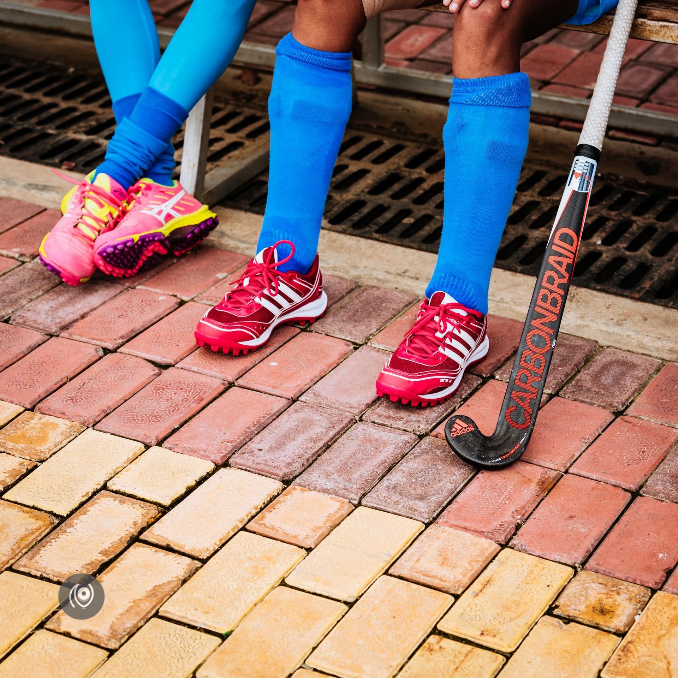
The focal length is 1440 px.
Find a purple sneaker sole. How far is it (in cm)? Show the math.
Pixel: (150, 249)
Edge pixels: (98, 266), (218, 224)
Size in the image = √((218 - 98)² + (266 - 224)²) = 127 px
True size ≈ 21.8 cm
Depth = focal length × true size / size in the image = 1440 × 21.8 / 127 = 247.2 cm
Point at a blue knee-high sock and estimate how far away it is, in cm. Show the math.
Pixel: (479, 180)
Edge pixels: (460, 302), (497, 76)
Size in the image = √((497 - 460)² + (302 - 76)²) = 229 px
True size ≈ 34.3 cm
Depth = focal length × true size / size in the image = 1440 × 34.3 / 229 = 215.7 cm
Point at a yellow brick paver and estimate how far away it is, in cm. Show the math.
Pixel: (128, 595)
Edge pixels: (76, 637), (184, 556)
Size in the image = √((184 - 76)² + (637 - 556)²) = 135 px
True size ≈ 17.2 cm
Depth = focal length × true size / size in the image = 1440 × 17.2 / 135 = 183.5 cm
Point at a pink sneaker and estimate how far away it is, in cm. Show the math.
Pixel: (152, 229)
Edge pixels: (95, 262), (200, 203)
Size in the image = √((200 - 95)² + (262 - 203)²) = 120 px
True size ≈ 20.8 cm
Depth = focal length × true size / size in the image = 1440 × 20.8 / 120 = 249.6 cm
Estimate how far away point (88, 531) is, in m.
1.927
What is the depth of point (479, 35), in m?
2.101
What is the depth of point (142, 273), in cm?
251.9
